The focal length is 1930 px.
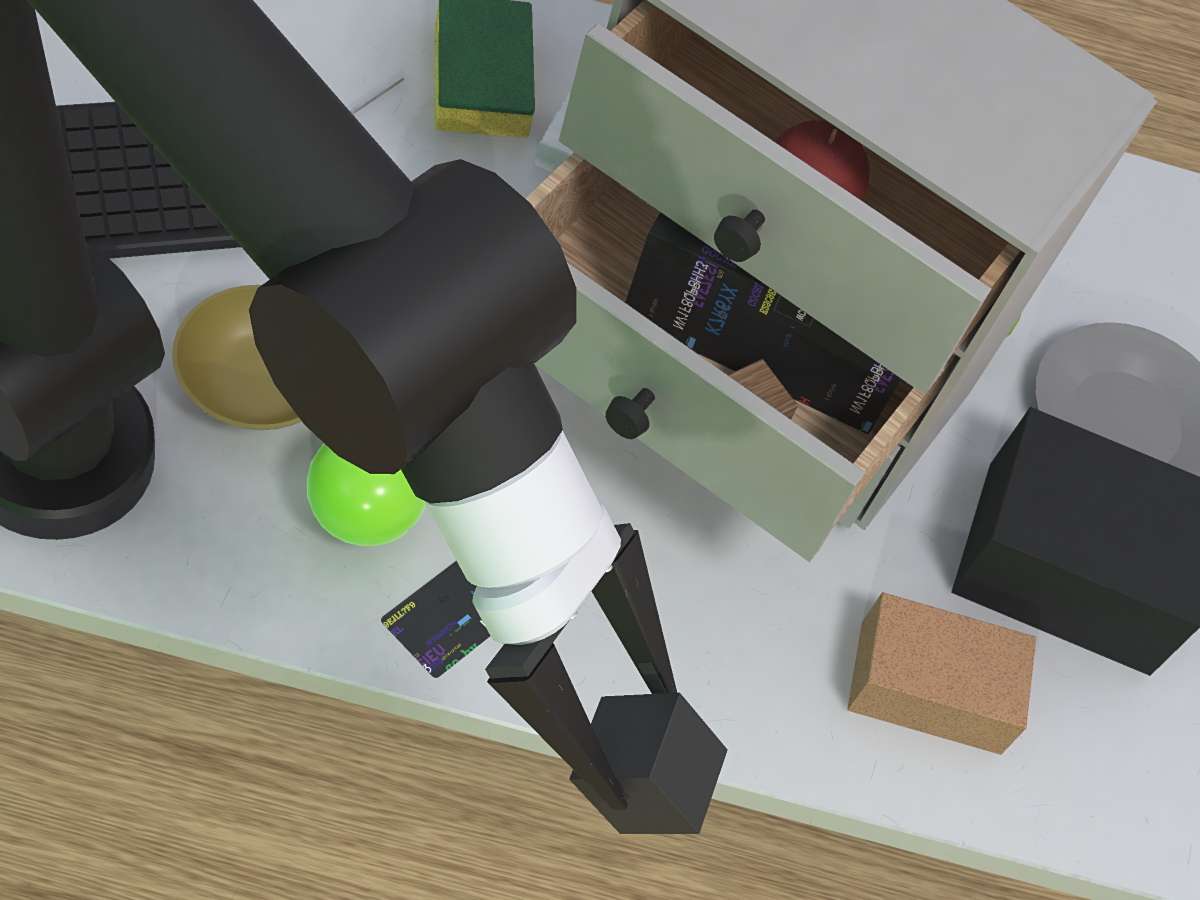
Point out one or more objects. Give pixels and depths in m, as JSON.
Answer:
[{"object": "block", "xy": [656, 763], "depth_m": 0.858}, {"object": "box", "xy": [1087, 543], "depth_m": 1.259}]

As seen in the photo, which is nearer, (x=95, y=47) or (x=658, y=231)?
(x=95, y=47)

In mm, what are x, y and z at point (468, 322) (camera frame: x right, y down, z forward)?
(-52, -50, 760)

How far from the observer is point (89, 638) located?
2.16 metres

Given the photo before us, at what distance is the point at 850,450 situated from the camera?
1.22m

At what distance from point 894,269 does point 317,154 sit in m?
0.41

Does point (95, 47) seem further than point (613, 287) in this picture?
No

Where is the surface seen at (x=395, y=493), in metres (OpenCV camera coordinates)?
(-0.127, 0.027, 1.202)

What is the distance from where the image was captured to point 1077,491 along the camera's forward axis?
4.197ft

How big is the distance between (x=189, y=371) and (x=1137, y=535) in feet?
2.08

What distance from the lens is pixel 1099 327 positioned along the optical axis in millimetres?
1434

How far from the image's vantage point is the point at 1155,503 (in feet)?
4.22

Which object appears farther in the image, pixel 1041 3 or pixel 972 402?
pixel 1041 3

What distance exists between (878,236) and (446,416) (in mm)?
373

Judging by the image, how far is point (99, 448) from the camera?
1.20 m

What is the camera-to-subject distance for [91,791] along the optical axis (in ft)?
6.80

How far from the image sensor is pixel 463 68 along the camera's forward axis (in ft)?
4.70

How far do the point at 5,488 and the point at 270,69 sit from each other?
507 mm
